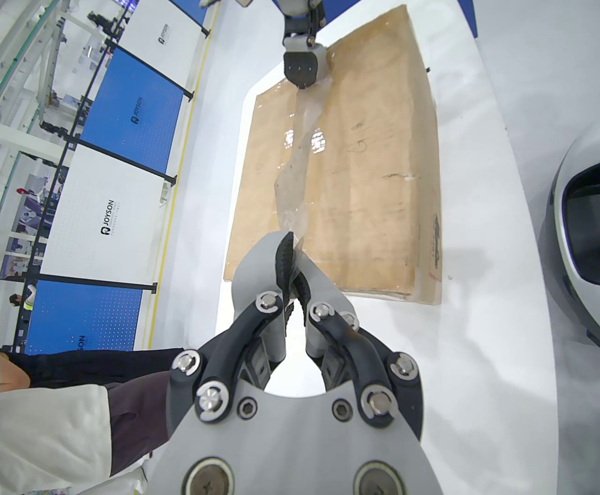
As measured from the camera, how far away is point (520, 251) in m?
0.234

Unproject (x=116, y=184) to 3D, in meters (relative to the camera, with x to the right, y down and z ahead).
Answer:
(-1.991, -0.770, 2.461)

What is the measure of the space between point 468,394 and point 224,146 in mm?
2556

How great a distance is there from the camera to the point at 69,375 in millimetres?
1186

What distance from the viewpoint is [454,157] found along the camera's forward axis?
0.300 meters

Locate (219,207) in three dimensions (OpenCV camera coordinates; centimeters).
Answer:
(-66.3, -41.1, 205.4)

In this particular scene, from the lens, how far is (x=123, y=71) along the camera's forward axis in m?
2.588

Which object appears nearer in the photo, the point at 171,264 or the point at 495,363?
the point at 495,363

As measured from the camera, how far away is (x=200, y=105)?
9.976 ft

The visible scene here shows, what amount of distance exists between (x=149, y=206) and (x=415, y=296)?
10.584 ft

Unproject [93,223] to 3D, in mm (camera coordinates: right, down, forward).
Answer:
(-2089, -309, 2267)

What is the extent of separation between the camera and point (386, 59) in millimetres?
211

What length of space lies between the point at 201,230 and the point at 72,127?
6.258 ft

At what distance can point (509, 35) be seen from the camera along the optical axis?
829 millimetres

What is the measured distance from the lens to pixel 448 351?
0.258 metres

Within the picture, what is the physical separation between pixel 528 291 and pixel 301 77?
1.168 feet

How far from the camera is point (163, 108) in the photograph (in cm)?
295.2

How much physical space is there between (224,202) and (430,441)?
6.723 ft

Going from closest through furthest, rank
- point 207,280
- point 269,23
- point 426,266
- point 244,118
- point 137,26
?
point 426,266
point 244,118
point 207,280
point 269,23
point 137,26

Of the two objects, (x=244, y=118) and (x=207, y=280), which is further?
(x=207, y=280)

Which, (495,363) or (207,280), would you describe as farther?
(207,280)

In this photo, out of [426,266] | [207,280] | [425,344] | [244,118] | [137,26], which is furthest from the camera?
[137,26]

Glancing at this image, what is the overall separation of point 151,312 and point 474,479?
3.003 metres
